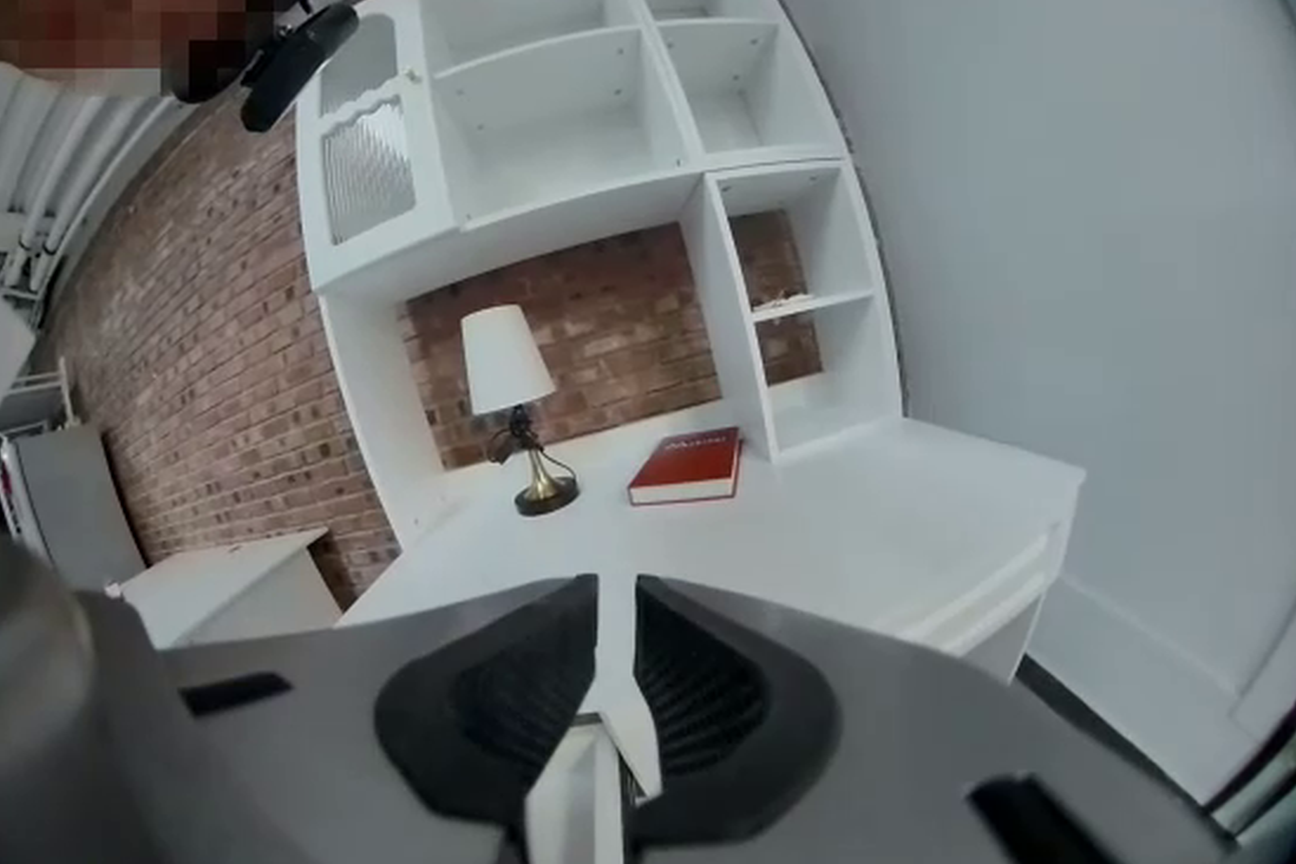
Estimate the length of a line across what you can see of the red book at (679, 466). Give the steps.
Actual span ≈ 17.6 cm
Edges: (638, 470), (737, 461)
Apparent span = √((737 - 638)² + (470 - 461)²) = 99 px
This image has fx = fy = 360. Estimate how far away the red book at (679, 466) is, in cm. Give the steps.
Depth = focal length · actual span / apparent span = 360 · 17.6 / 99 = 64.0 cm
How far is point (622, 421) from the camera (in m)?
0.892
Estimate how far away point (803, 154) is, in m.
0.521
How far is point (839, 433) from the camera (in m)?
0.599
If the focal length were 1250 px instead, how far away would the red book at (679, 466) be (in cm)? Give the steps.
Depth = focal length · actual span / apparent span = 1250 · 17.6 / 99 = 222.2 cm
